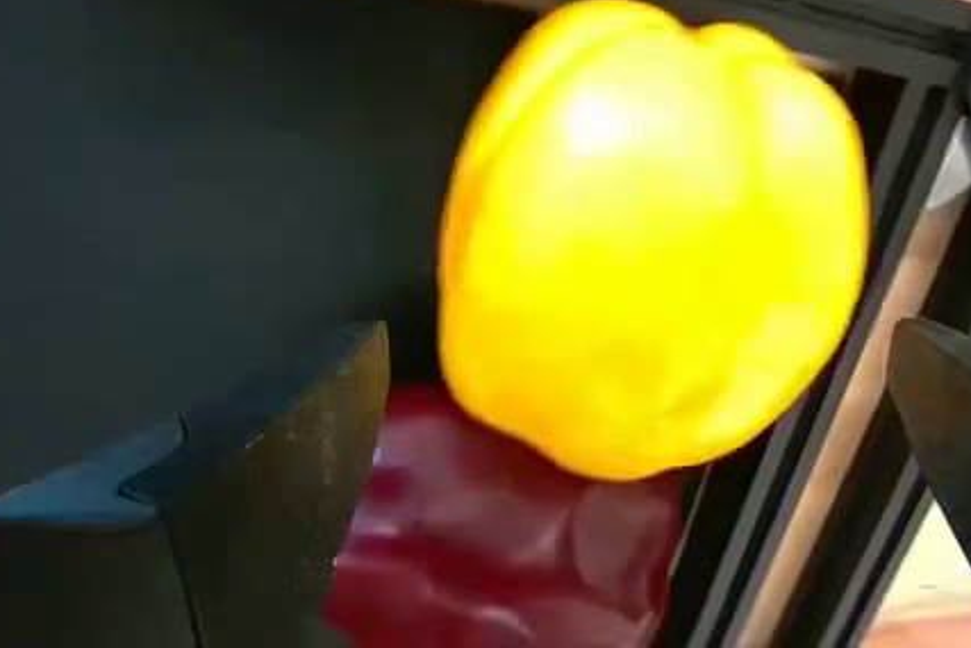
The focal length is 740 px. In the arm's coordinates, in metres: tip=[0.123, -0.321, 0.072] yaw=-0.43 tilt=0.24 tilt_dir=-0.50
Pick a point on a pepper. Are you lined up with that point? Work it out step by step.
Pepper: at (646, 239)
Where the gripper would land: (596, 265)
Offset right in the image: about 0.010 m
Offset up in the image: about 0.005 m
Image right, in the arm's axes = (cos(yaw), sin(yaw)) = (cos(-0.43), sin(-0.43)) = (0.909, -0.417)
Image up, in the arm's axes = (-sin(yaw), cos(yaw)) = (0.417, 0.909)
Move = offset right * image right + offset up * image up = 0.010 * (0.909, -0.417) + 0.005 * (0.417, 0.909) = (0.011, 0.000) m
Goal = tip + move = (0.123, -0.321) + (0.011, 0.000) = (0.134, -0.321) m
Length of the move = sqrt(0.011^2 + 0.000^2) = 0.011 m
Lined up (within 0.02 m)? 0.011 < 0.02, so yes
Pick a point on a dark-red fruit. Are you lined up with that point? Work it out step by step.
Dark-red fruit: at (501, 510)
Where the gripper would land: (596, 265)
Offset right in the image: about -0.021 m
Offset up in the image: about -0.058 m
Image right, in the arm's axes = (cos(yaw), sin(yaw)) = (cos(-0.43), sin(-0.43)) = (0.909, -0.417)
Image up, in the arm's axes = (-sin(yaw), cos(yaw)) = (0.417, 0.909)
Move = offset right * image right + offset up * image up = -0.021 * (0.909, -0.417) + (-0.058) * (0.417, 0.909) = (-0.043, -0.044) m
Goal = tip + move = (0.123, -0.321) + (-0.043, -0.044) = (0.080, -0.365) m
Length of the move = sqrt((-0.043)^2 + (-0.044)^2) = 0.062 m
Lined up (within 0.02 m)? 0.062 >= 0.02, so no
